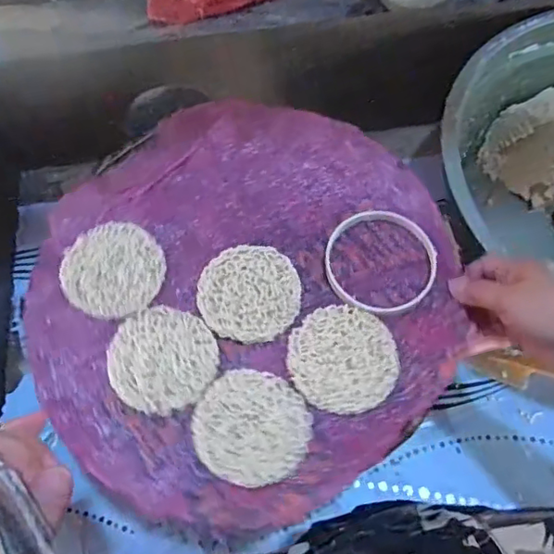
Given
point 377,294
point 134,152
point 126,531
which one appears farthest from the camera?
point 126,531

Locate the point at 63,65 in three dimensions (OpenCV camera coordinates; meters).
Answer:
(-0.266, -0.264, 0.700)

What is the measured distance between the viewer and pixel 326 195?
48.9 centimetres

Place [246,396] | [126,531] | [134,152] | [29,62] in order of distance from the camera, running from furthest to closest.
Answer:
[29,62], [126,531], [134,152], [246,396]

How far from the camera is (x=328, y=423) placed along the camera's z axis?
40.3cm

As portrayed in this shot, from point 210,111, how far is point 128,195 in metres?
0.108

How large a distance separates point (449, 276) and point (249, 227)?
0.169m

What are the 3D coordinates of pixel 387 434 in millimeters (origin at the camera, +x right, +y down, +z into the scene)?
(78, 111, 398)

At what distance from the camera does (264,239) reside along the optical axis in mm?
471

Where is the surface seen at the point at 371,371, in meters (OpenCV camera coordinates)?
(0.069, 0.069, 0.410)

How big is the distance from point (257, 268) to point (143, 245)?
0.317 ft

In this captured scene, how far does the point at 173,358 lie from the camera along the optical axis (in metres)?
0.418

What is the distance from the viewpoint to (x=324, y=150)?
0.502 meters

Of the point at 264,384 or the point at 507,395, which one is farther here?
the point at 507,395

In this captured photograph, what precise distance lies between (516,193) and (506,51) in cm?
18.3

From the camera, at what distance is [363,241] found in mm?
472

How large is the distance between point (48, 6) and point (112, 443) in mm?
625

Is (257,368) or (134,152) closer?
(257,368)

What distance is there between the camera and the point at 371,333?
42.3cm

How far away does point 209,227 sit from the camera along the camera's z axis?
0.478 m

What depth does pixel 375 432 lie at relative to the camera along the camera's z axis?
0.400 metres

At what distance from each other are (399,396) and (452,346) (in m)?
0.056

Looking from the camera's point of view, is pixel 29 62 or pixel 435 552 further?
pixel 29 62
